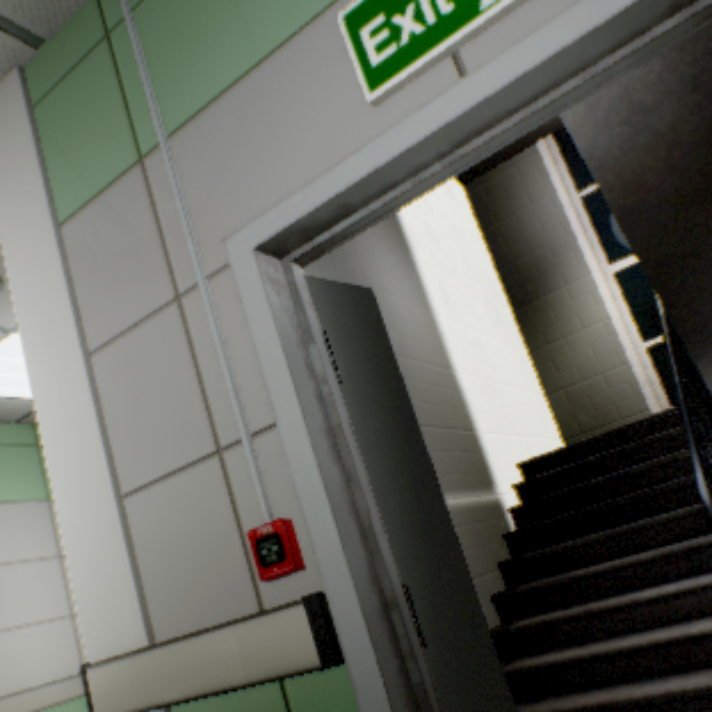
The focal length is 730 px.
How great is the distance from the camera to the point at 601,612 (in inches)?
155

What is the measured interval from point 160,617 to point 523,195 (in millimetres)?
7099

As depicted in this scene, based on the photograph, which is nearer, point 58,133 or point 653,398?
point 58,133

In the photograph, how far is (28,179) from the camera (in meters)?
2.61

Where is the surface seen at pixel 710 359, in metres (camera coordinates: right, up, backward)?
(2.37, -0.06, -5.17)

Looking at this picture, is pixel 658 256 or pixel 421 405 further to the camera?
pixel 421 405

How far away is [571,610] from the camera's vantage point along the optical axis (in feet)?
13.3

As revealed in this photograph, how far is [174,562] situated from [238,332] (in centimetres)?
71

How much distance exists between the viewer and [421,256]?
20.5ft

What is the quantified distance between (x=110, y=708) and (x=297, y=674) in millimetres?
720

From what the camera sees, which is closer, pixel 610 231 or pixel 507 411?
pixel 507 411

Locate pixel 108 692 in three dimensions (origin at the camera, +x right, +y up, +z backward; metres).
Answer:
(-0.76, -1.03, -2.10)

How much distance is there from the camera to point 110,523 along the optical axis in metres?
2.21

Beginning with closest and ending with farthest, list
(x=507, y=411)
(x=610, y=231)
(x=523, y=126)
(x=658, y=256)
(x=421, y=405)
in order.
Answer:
(x=523, y=126)
(x=658, y=256)
(x=421, y=405)
(x=507, y=411)
(x=610, y=231)

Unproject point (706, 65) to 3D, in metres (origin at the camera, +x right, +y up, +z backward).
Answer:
(1.62, 1.34, -3.71)

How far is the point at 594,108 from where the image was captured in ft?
12.6

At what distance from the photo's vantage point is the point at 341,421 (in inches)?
79.1

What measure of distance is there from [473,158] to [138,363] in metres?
1.16

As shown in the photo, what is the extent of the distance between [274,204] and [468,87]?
0.60 m

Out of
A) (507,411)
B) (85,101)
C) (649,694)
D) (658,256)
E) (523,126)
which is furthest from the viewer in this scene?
(507,411)

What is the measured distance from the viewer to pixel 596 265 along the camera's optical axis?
7.81m

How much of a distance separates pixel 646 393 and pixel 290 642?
249 inches

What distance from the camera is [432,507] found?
227cm
